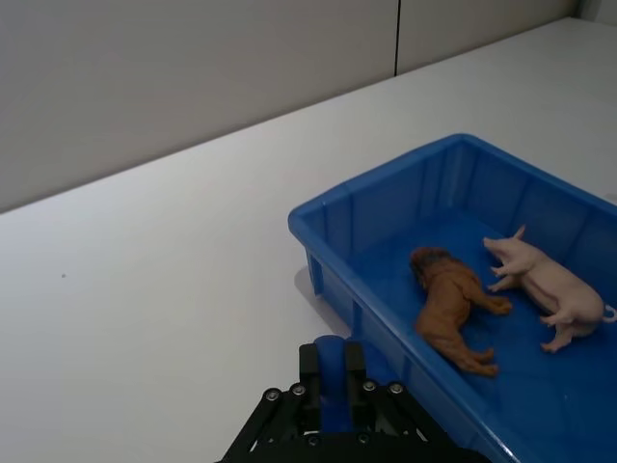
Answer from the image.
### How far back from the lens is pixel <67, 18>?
31.7 cm

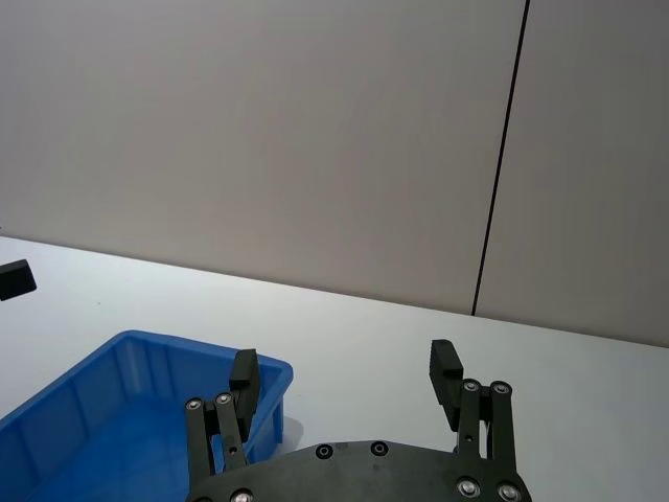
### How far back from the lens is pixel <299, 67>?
51.2 cm

